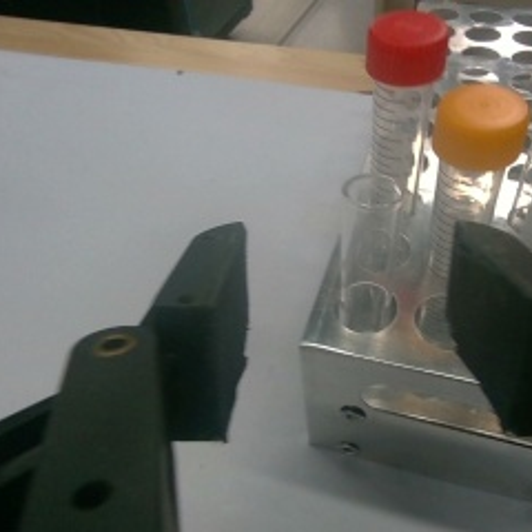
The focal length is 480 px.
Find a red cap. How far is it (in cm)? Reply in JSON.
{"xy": [406, 38], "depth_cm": 11.9}
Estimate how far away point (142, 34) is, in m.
0.479
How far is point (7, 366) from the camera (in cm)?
21.3
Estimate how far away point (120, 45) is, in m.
0.466
